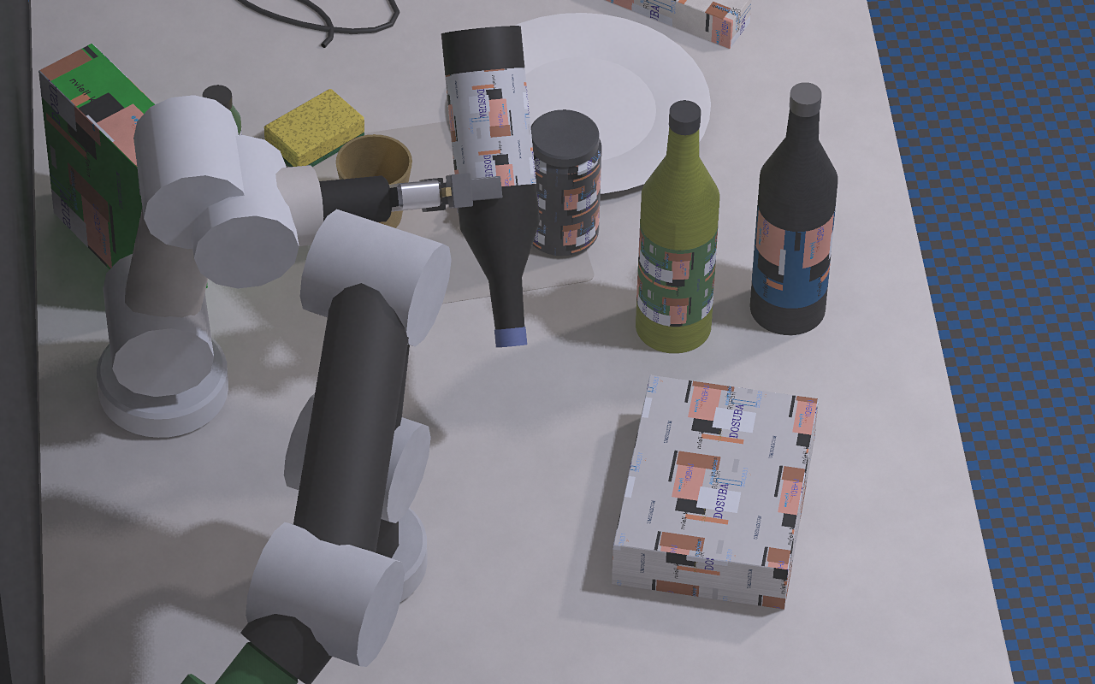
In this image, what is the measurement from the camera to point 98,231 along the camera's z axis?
4.16 metres

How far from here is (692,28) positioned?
14.494ft

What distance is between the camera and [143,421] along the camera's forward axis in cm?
401.6

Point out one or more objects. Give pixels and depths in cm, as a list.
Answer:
- jar (566, 181): 411.7 cm
- sponge (315, 130): 427.9 cm

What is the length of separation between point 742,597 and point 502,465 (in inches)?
11.11

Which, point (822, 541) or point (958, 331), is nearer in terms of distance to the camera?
point (822, 541)

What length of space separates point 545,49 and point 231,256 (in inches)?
26.38

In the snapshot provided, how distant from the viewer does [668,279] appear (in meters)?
4.04

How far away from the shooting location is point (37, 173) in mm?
4273

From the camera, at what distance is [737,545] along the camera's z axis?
152.77 inches

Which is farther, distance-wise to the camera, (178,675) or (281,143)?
(281,143)

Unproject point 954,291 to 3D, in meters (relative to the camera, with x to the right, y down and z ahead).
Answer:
(0.508, -0.064, 5.193)

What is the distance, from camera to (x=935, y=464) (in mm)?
4028

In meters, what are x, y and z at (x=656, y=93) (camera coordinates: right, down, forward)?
(0.114, -0.261, 4.356)

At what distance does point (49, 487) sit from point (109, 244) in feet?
0.95

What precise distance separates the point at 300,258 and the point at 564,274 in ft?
0.88

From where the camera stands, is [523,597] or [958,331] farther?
[958,331]

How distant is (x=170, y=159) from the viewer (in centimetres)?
380.7
